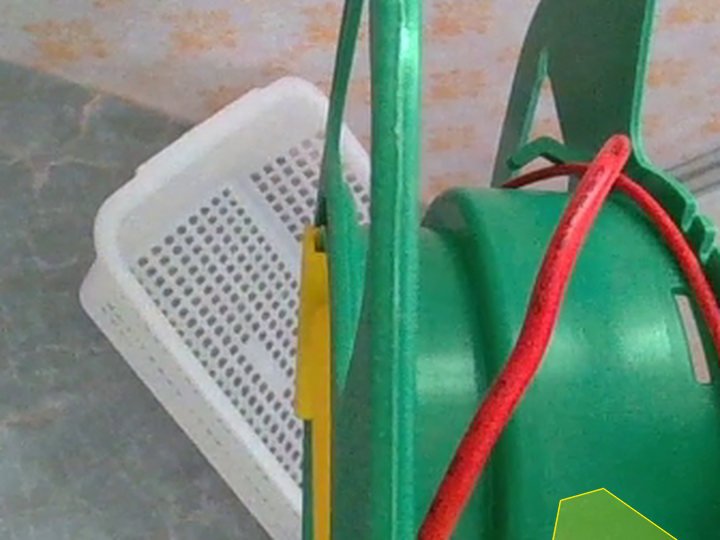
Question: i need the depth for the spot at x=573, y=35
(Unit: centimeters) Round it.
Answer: 20

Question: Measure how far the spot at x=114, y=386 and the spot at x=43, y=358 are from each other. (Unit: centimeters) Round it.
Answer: 5

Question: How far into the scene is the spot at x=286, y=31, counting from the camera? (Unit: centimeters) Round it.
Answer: 62

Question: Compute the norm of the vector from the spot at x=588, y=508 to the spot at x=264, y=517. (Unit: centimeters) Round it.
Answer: 48

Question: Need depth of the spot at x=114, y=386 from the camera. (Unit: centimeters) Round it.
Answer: 58

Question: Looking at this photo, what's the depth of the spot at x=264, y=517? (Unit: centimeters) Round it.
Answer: 57

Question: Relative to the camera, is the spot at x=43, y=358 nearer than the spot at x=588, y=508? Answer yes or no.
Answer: No

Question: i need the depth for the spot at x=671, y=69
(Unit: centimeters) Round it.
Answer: 74

